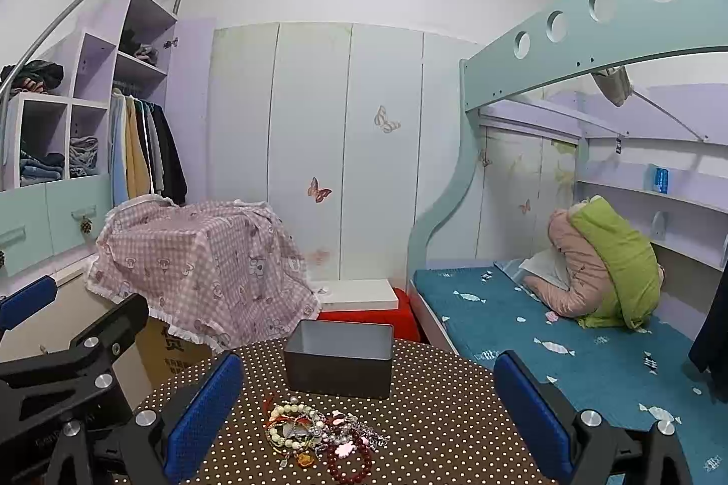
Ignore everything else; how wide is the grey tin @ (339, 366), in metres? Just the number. 0.14
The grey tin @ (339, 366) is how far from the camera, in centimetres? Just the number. 38
